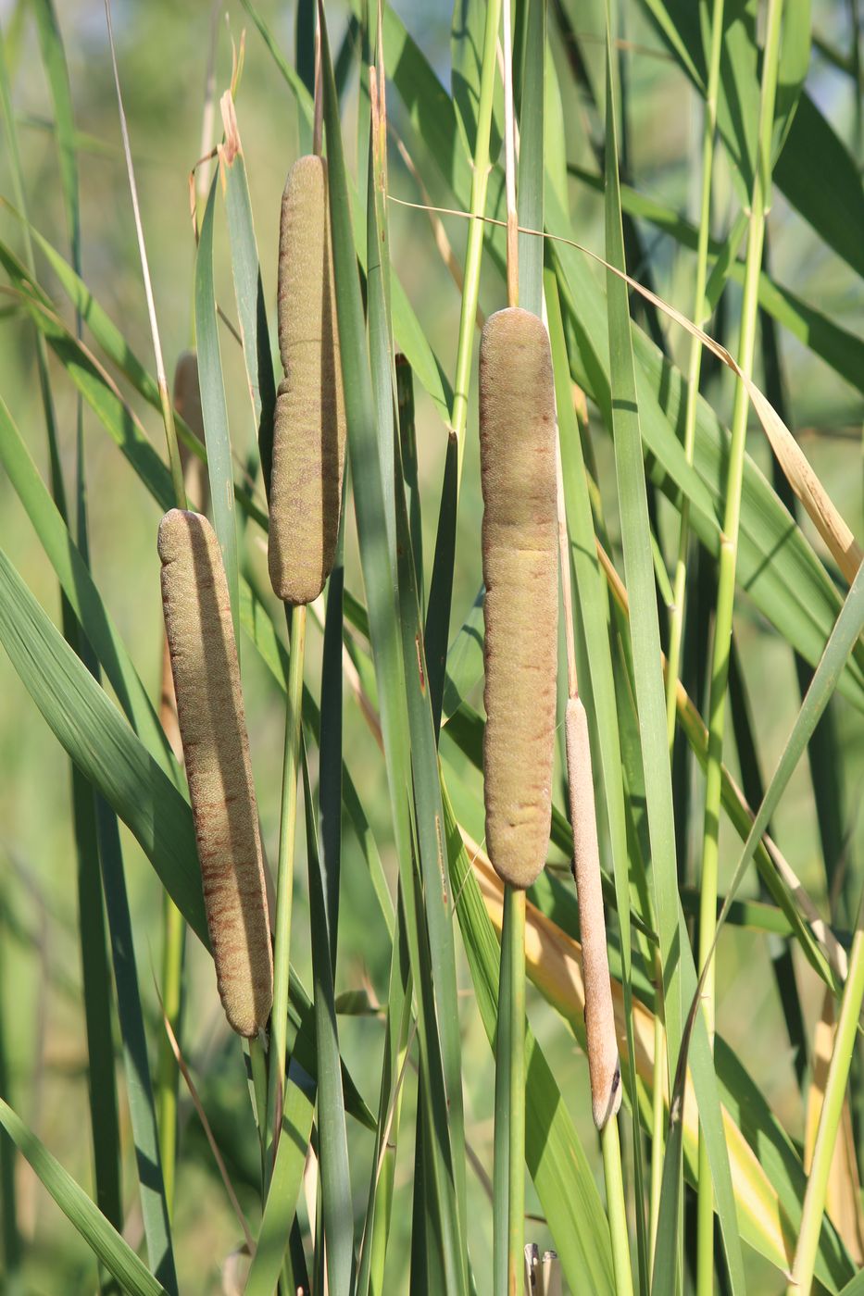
**Question:** is the green stem at (285,878) closer than 620 millimeters to the camera
**Answer:** yes

**Question:** the depth at the spot at pixel (223,911) (mm)?
**Answer:** 440

**Question:** If you stretched a string from the spot at pixel (223,911) straight to the green stem at (285,878), how long would it be (mm)?
**Answer:** 23

**Question:** What's the distance between the spot at pixel (754,514) and the spot at pixel (406,648) (mm)?
**Answer:** 247

**Question:** How far away from the viewer does the spot at pixel (7,589) sit (mm)?
**Answer:** 458

**Question:** Depth to the spot at pixel (406,648), please. Measure in mm.
**Answer:** 418

